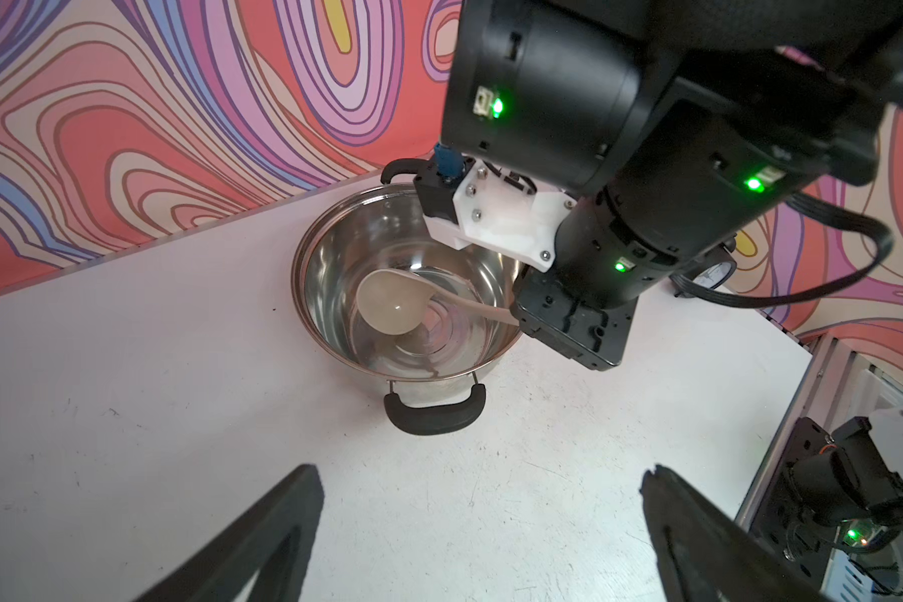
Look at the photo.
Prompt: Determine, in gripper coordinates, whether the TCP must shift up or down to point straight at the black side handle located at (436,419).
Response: Down.

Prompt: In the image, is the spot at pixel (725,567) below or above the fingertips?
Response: Below.

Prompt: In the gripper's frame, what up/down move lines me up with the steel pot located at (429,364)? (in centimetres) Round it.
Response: 18 centimeters down.

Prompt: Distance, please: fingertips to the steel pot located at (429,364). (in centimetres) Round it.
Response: 34 centimeters.

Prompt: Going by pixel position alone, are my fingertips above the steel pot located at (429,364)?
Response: No.

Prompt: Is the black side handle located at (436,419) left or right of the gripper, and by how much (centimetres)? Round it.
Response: 4 centimeters to the left.

